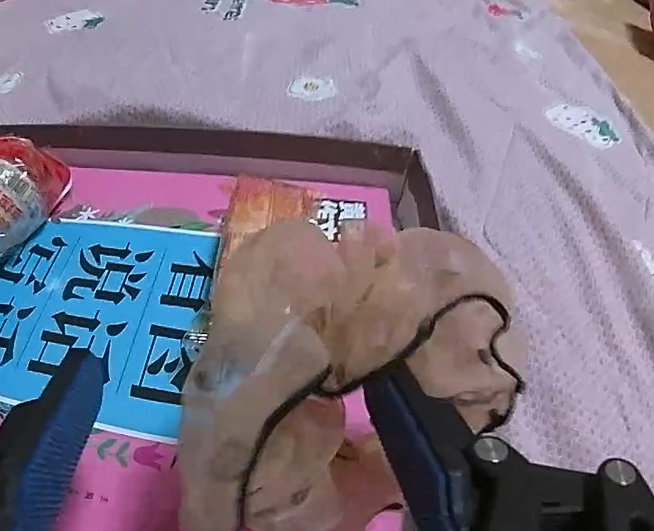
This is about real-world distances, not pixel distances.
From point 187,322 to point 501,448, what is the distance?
0.161m

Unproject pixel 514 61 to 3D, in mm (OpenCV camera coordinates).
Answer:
(201, -201, 435)

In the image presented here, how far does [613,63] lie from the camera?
1.720 feet

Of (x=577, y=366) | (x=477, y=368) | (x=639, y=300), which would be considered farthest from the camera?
(x=639, y=300)

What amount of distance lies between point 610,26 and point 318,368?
0.894m

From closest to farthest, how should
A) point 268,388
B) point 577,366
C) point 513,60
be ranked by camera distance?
point 268,388
point 577,366
point 513,60

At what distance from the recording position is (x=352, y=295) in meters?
0.127

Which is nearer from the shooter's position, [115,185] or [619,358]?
[619,358]

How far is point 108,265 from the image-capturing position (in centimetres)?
22.6

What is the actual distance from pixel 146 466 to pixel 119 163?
191 millimetres

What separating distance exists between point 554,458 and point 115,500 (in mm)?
178

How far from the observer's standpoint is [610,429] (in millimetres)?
188

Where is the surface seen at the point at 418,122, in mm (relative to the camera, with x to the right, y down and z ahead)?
(67, -98, 325)

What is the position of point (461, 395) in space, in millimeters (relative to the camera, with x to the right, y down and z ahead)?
(38, 36, 125)

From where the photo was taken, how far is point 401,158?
0.891 ft

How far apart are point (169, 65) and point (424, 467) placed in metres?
0.377

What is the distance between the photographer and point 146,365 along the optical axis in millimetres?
194

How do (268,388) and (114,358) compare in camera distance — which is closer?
(268,388)

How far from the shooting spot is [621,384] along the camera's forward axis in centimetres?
20.5

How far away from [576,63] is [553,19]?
174 mm

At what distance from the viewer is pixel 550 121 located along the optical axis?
0.358 m

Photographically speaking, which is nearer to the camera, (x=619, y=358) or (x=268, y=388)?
(x=268, y=388)

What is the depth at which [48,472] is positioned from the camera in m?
0.073
